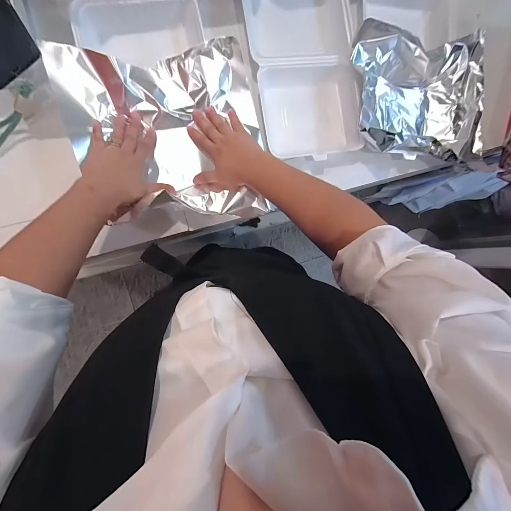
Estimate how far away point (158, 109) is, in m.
0.36
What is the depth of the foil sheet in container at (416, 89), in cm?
46.4
